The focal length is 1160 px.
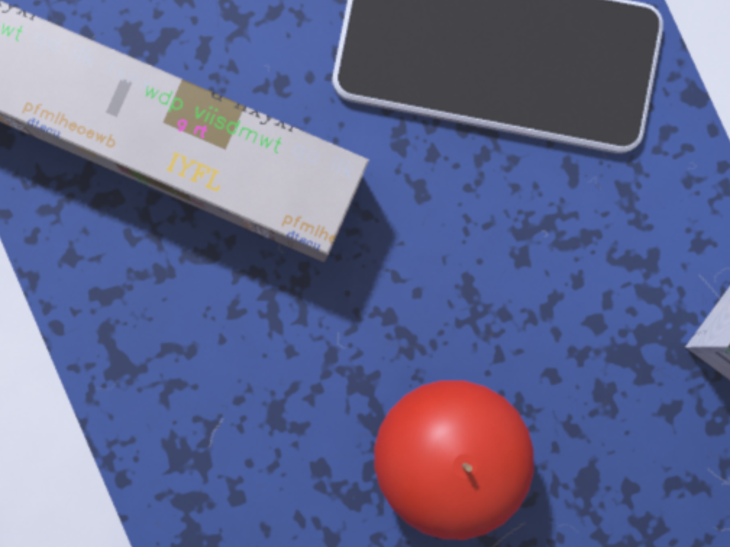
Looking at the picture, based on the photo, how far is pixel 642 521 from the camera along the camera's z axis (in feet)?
1.777

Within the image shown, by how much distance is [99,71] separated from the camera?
0.495 metres

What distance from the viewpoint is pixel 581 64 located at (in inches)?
21.51

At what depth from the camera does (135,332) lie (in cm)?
53.1

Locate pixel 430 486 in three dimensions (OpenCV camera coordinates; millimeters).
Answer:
(27, 87, 476)

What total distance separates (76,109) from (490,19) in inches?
7.65

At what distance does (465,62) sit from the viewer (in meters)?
0.542

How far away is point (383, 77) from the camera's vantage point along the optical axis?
1.769 feet

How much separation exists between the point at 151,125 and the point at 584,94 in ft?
0.654

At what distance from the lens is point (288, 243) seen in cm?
52.3

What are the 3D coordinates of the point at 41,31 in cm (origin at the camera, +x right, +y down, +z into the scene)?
(-14.0, -10.5, 49.5)

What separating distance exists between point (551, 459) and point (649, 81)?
0.180 meters

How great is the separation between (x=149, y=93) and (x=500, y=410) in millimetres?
201

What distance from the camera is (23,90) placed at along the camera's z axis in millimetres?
492
